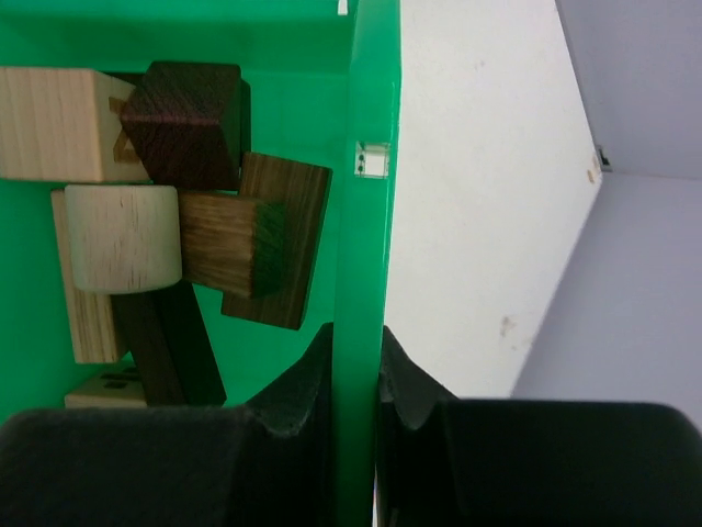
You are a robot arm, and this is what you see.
- What's the distance to the blocks @ (236,235) from the camera position (inches)? A rough figure will do.
= 6
- How far away does the point at (640,93) sit from the point where this was shot (inches)? A rough figure will do.
= 21
- is the point at (535,86) more distant from the lens than the pale cylinder @ (122,235)
True or false?
= True
- What is the distance between the camera and the green bin @ (368,165) (inches)? A rough figure will do.
= 3
- How far away from the viewer does the point at (0,235) sit (inches)? A rough figure will do.
= 6
- Let me know the depth of the point at (159,45). (in inches) A rough figure will do.
= 7
